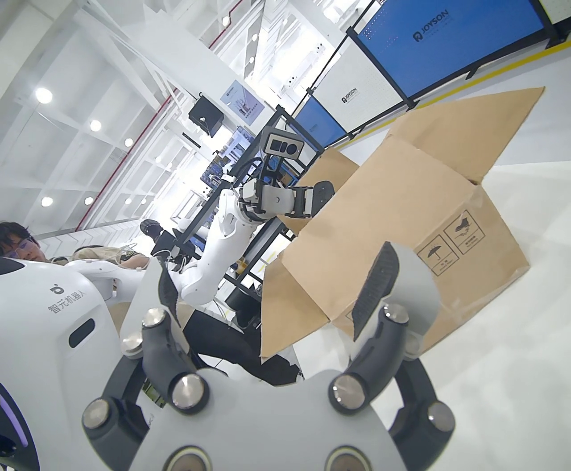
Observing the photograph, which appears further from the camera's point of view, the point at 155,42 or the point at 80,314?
the point at 155,42

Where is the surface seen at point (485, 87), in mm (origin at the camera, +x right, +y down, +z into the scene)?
(1660, -1236, 1611)

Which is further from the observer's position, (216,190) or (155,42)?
(155,42)

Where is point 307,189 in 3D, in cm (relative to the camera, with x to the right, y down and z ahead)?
(3.8, -7.3, 34.6)

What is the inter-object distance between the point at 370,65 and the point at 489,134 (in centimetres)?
305.3

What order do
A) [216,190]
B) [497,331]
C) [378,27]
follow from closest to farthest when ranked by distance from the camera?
1. [497,331]
2. [216,190]
3. [378,27]

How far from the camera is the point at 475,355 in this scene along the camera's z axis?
0.272 m

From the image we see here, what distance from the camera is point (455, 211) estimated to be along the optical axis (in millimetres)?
232

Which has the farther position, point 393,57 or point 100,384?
point 393,57

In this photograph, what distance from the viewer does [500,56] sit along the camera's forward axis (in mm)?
1630

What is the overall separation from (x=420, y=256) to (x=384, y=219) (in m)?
0.065

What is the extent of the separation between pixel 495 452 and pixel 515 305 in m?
0.174

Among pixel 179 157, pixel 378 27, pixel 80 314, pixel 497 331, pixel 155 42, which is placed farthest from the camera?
pixel 179 157

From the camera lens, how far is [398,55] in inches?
88.61

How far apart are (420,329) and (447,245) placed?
0.221m

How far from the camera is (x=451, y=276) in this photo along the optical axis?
0.849 ft

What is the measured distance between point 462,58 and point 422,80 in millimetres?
494

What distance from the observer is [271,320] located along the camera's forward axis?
0.379 m

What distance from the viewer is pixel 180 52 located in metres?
3.025

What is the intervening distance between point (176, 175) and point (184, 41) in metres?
3.244

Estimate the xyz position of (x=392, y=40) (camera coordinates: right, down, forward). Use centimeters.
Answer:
(116.5, -209.5, 213.0)

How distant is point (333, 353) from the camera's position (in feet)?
1.564

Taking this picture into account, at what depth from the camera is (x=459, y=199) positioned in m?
0.233
